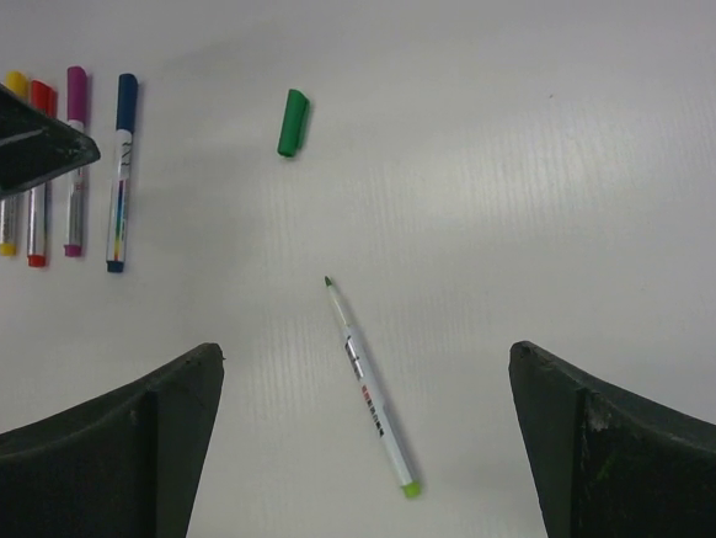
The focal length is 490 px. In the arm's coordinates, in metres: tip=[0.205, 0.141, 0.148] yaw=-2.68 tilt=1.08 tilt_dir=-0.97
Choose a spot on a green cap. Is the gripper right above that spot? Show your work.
Green cap: pixel (411, 489)
Spot straight below the gripper: (425, 367)
Error right in the picture ≈ -0.007 m
Error up in the picture ≈ -0.067 m
Picture right, in the arm's axes = (cos(yaw), sin(yaw)) = (cos(-2.68), sin(-2.68)) = (-0.895, -0.445)
Picture up, in the arm's axes = (-sin(yaw), cos(yaw)) = (0.445, -0.895)
Move = error right × picture right + error up × picture up = -0.007 × (-0.895, -0.445) + (-0.067) × (0.445, -0.895) = (-0.024, 0.063) m
New position = tip + move = (0.205, 0.141) + (-0.024, 0.063) = (0.181, 0.204) m
Length of the move = √((-0.024)² + 0.063²) = 0.067 m
Lined up (within 0.02 m)? 0.067 ≥ 0.02, so no
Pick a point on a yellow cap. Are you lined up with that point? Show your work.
Yellow cap: pixel (14, 74)
Spot straight below the gripper: (425, 367)
Error right in the picture ≈ -0.303 m
Error up in the picture ≈ 0.221 m
Picture right, in the arm's axes = (cos(yaw), sin(yaw)) = (cos(-2.68), sin(-2.68)) = (-0.895, -0.445)
Picture up, in the arm's axes = (-sin(yaw), cos(yaw)) = (0.445, -0.895)
Move = error right × picture right + error up × picture up = -0.303 × (-0.895, -0.445) + 0.221 × (0.445, -0.895) = (0.370, -0.063) m
New position = tip + move = (0.205, 0.141) + (0.370, -0.063) = (0.575, 0.078) m
Length of the move = √(0.370² + (-0.063)²) = 0.375 m
Lined up (within 0.02 m)? 0.375 ≥ 0.02, so no
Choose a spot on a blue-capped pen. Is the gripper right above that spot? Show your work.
Blue-capped pen: pixel (129, 86)
Spot straight below the gripper: (425, 367)
Error right in the picture ≈ -0.202 m
Error up in the picture ≈ 0.198 m
Picture right, in the arm's axes = (cos(yaw), sin(yaw)) = (cos(-2.68), sin(-2.68)) = (-0.895, -0.445)
Picture up, in the arm's axes = (-sin(yaw), cos(yaw)) = (0.445, -0.895)
Move = error right × picture right + error up × picture up = -0.202 × (-0.895, -0.445) + 0.198 × (0.445, -0.895) = (0.269, -0.087) m
New position = tip + move = (0.205, 0.141) + (0.269, -0.087) = (0.474, 0.054) m
Length of the move = √(0.269² + (-0.087)²) = 0.283 m
Lined up (within 0.02 m)? 0.283 ≥ 0.02, so no
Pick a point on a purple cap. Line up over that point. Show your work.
Purple cap: pixel (78, 76)
Spot straight below the gripper: (425, 367)
Error right in the picture ≈ -0.246 m
Error up in the picture ≈ 0.212 m
Picture right, in the arm's axes = (cos(yaw), sin(yaw)) = (cos(-2.68), sin(-2.68)) = (-0.895, -0.445)
Picture up, in the arm's axes = (-sin(yaw), cos(yaw)) = (0.445, -0.895)
Move = error right × picture right + error up × picture up = -0.246 × (-0.895, -0.445) + 0.212 × (0.445, -0.895) = (0.315, -0.080) m
New position = tip + move = (0.205, 0.141) + (0.315, -0.080) = (0.520, 0.061) m
Length of the move = √(0.315² + (-0.080)²) = 0.325 m
Lined up before the move (within 0.02 m)? 0.325 ≥ 0.02, so no
